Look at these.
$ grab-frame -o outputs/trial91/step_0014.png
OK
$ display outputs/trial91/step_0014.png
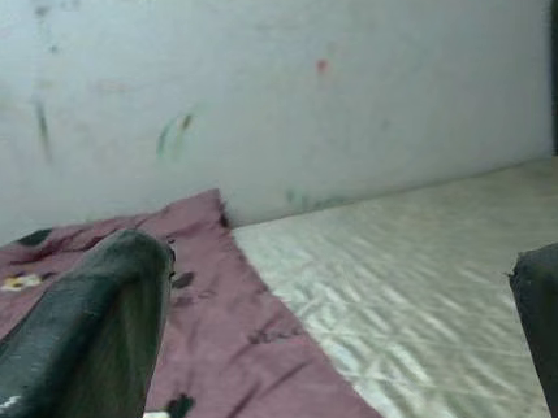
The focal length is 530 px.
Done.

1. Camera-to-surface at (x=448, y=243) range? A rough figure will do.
1.1 m
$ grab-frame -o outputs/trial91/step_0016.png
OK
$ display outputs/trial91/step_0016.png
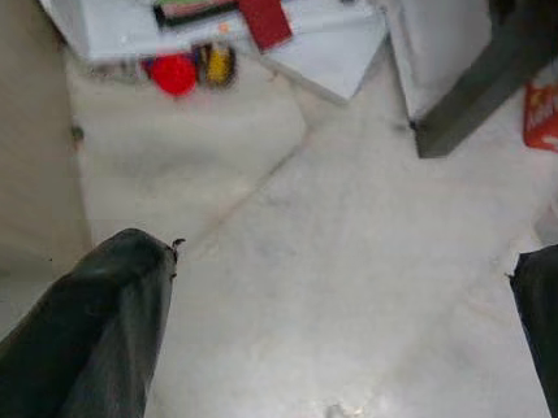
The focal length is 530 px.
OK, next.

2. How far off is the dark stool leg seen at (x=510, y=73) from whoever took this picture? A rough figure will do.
0.5 m
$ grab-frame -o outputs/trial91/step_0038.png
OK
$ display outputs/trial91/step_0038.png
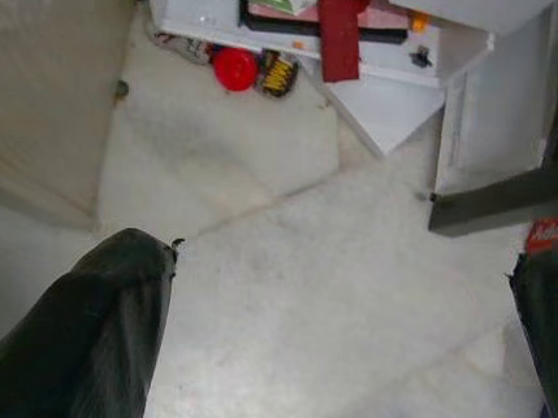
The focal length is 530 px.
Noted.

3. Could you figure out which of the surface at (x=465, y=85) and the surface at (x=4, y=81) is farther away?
The surface at (x=465, y=85)
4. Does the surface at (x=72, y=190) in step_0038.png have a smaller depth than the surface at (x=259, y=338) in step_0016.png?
Yes
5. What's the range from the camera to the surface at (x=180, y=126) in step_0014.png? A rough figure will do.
1.4 m
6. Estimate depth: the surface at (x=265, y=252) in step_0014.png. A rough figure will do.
1.2 m
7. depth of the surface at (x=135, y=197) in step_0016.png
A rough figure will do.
0.7 m
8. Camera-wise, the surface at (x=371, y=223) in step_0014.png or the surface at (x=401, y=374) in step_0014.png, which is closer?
The surface at (x=401, y=374) in step_0014.png
